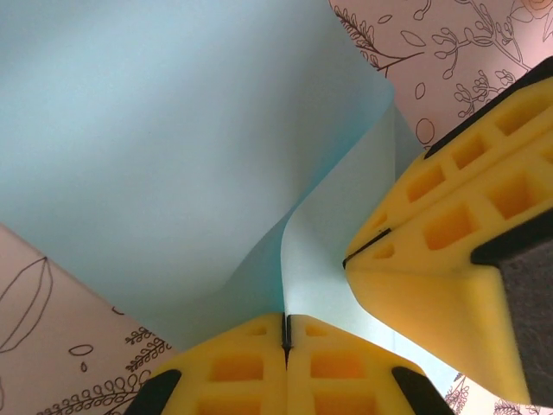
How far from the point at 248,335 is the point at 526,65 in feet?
0.517

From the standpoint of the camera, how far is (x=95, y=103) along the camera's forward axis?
0.073 m

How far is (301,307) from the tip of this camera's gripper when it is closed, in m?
0.008

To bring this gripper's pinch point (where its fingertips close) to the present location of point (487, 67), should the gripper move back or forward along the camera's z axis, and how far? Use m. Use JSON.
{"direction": "forward", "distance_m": 0.037}

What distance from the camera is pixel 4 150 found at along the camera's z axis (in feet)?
0.220

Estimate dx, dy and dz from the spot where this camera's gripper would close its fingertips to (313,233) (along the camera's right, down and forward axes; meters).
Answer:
(0.008, -0.027, 0.004)

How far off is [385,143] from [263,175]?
0.145 feet

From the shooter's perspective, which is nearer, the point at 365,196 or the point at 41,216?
the point at 41,216

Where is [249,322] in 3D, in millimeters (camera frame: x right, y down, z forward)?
(-8, 29, 85)

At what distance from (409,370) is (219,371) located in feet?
0.125

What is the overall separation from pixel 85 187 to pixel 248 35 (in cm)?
5.5

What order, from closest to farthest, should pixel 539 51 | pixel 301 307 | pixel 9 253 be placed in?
pixel 9 253 < pixel 301 307 < pixel 539 51

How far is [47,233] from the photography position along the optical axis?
7.1 cm

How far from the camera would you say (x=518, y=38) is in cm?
13.9

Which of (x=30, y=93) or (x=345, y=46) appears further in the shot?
(x=345, y=46)

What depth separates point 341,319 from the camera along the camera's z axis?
0.103 metres

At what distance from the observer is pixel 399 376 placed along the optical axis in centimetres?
6.0

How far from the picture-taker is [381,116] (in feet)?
0.356

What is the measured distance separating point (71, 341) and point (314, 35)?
0.327 ft

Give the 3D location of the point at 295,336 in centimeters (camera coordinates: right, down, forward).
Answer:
(0.4, 2.9, 7.6)

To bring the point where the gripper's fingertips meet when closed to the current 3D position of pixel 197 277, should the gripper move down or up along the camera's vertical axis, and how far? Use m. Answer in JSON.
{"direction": "up", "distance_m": 0.017}

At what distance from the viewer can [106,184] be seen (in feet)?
0.246

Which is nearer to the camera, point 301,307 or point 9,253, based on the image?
point 9,253

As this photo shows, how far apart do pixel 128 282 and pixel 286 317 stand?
4.0 centimetres

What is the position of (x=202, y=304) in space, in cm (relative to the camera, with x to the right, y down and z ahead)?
(-2.0, 2.5, 8.6)

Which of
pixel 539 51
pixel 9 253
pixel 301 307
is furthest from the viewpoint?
pixel 539 51

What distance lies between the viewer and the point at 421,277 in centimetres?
6.1
